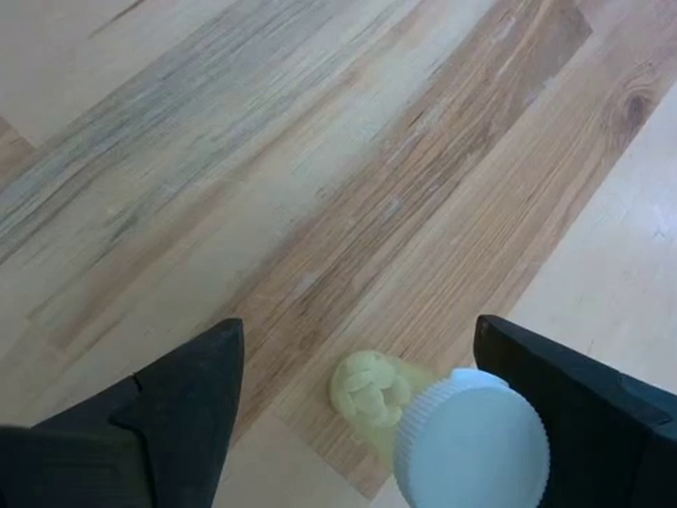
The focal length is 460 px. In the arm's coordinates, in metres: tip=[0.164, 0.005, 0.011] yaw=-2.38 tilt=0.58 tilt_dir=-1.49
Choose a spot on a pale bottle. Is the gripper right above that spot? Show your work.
Pale bottle: at (476, 440)
Where the gripper would land: (321, 331)
Gap right in the picture ~ -0.001 m
Gap up in the picture ~ -0.013 m
Picture right, in the arm's axes = (cos(yaw), sin(yaw)) = (cos(-2.38), sin(-2.38)) = (-0.724, -0.690)
Picture up, in the arm's axes = (-sin(yaw), cos(yaw)) = (0.690, -0.724)
Move = gap right * picture right + gap up * picture up = -0.001 * (-0.724, -0.690) + (-0.013) * (0.690, -0.724) = (-0.008, 0.010) m
Goal = tip + move = (0.164, 0.005) + (-0.008, 0.010) = (0.156, 0.015) m
Distance to move = sqrt((-0.008)**2 + 0.010**2) = 0.013 m
Lined up (within 0.02 m)? 0.013 < 0.02, so yes
